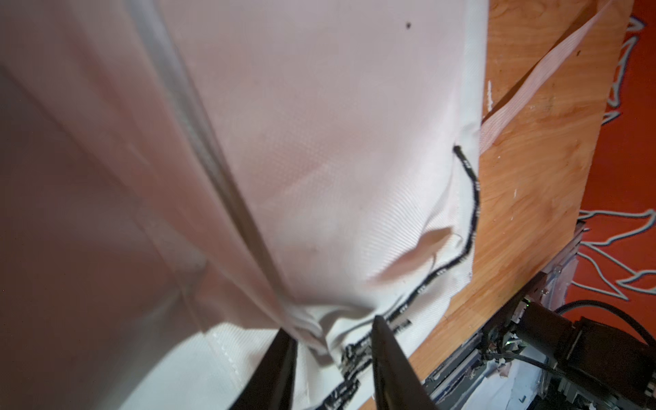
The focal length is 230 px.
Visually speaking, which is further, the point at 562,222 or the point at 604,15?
the point at 562,222

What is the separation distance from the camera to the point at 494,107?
22.1 centimetres

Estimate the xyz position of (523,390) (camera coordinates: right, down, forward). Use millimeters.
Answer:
(489, 465, 591)

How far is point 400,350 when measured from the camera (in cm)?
7.4

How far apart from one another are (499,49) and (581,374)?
1.296 ft

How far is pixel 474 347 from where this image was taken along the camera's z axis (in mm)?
347

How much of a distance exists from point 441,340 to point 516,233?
175 millimetres

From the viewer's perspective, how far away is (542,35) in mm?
237

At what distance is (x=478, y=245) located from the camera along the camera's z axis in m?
0.273

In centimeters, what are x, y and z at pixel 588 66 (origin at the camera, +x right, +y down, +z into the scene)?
(35.5, -16.9, 31.7)

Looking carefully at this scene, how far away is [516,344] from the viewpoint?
0.383 metres

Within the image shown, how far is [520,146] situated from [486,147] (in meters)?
0.078

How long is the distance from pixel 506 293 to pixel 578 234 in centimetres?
33.4

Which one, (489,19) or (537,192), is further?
(537,192)

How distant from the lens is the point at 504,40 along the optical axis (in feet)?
0.670

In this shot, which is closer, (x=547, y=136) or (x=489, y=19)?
(x=489, y=19)

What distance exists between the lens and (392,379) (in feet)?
0.212
